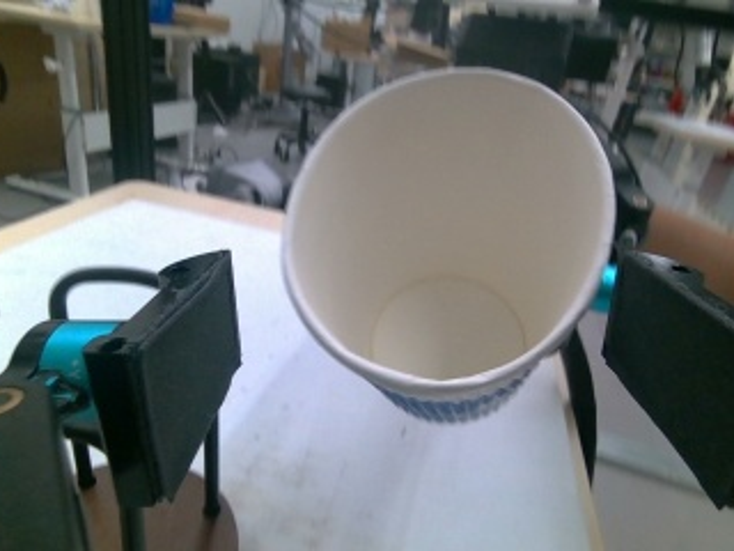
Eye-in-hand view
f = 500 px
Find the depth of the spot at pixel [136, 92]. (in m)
1.27 m
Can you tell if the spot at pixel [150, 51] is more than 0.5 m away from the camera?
Yes
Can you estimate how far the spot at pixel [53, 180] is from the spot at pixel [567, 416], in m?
2.56 m
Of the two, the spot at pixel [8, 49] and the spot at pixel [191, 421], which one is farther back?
The spot at pixel [8, 49]
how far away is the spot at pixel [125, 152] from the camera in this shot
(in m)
1.33 m
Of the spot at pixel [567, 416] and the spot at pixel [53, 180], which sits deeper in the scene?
The spot at pixel [53, 180]
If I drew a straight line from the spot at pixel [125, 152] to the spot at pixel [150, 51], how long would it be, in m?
0.27 m
